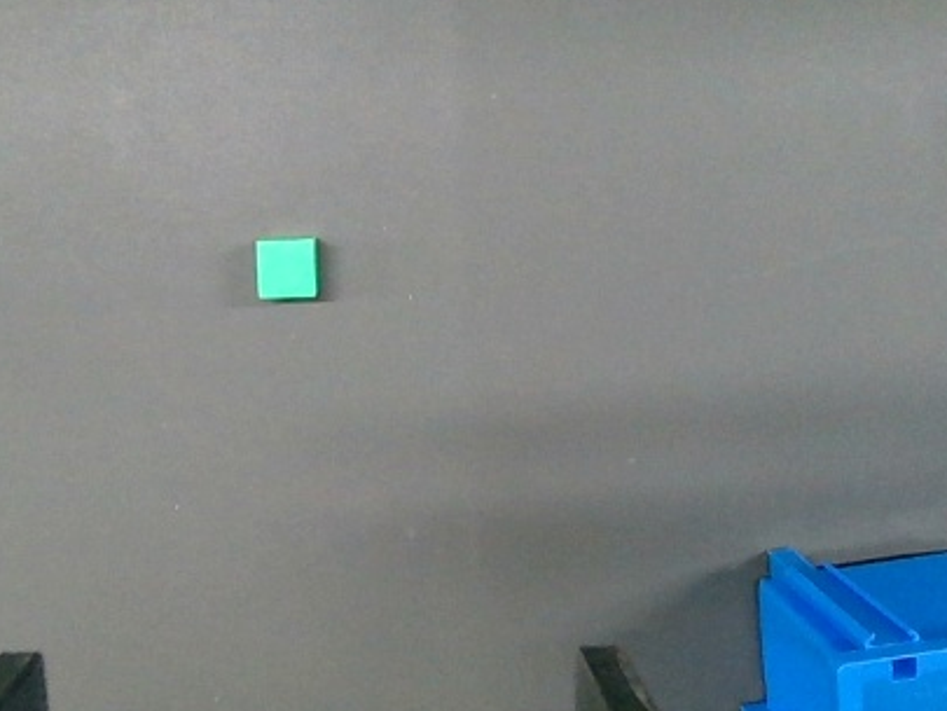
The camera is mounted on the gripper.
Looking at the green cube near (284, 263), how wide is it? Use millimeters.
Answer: Around 36 millimeters, I'd say.
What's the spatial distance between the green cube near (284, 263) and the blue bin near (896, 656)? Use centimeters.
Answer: 41 centimeters or so.
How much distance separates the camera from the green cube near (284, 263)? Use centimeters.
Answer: That's 56 centimeters.
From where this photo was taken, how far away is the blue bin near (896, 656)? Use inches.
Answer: Looks like 19 inches.
